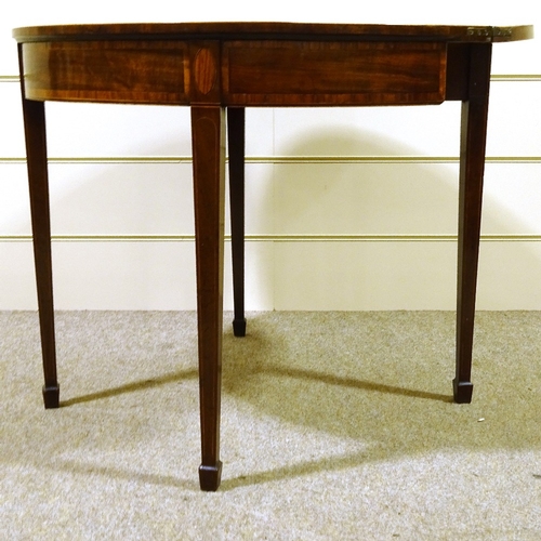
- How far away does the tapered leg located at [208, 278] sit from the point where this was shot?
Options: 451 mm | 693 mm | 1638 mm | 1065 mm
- 1638 mm
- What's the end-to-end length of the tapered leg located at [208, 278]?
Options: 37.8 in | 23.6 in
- 23.6 in
